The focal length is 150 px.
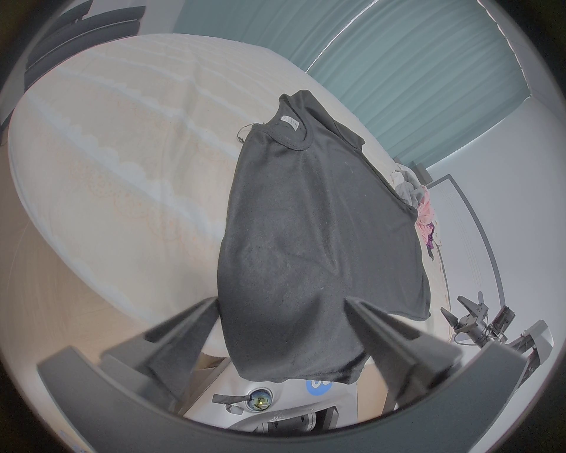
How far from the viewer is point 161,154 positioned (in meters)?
0.092

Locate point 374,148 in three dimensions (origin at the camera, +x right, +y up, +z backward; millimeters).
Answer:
(476, 403, -668)

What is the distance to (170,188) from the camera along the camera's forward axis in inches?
3.51

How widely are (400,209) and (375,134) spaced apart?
1.441 meters

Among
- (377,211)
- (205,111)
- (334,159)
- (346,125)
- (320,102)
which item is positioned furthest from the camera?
(346,125)

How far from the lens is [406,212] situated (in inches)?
18.09

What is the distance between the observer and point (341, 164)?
0.840ft

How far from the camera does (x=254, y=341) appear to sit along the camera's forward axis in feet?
0.279

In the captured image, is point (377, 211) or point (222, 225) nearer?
point (222, 225)

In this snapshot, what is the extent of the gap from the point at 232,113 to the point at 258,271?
0.182 metres

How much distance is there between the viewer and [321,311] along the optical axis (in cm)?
11.3

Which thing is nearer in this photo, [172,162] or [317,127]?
[172,162]

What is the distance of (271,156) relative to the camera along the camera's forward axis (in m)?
0.151

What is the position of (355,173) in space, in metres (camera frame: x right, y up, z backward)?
(0.148, 0.107, -0.284)

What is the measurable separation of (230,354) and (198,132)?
0.181 metres

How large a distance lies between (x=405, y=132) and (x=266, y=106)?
6.039 ft

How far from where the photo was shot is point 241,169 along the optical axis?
0.124 m

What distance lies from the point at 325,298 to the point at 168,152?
0.176m

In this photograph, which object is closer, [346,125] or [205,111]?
[205,111]

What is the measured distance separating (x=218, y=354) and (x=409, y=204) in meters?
0.724

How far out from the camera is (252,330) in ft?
0.284

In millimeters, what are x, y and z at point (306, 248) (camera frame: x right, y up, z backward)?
(20, -19, -131)

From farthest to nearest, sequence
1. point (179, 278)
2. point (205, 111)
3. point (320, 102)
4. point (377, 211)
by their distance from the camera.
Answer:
point (320, 102)
point (377, 211)
point (205, 111)
point (179, 278)
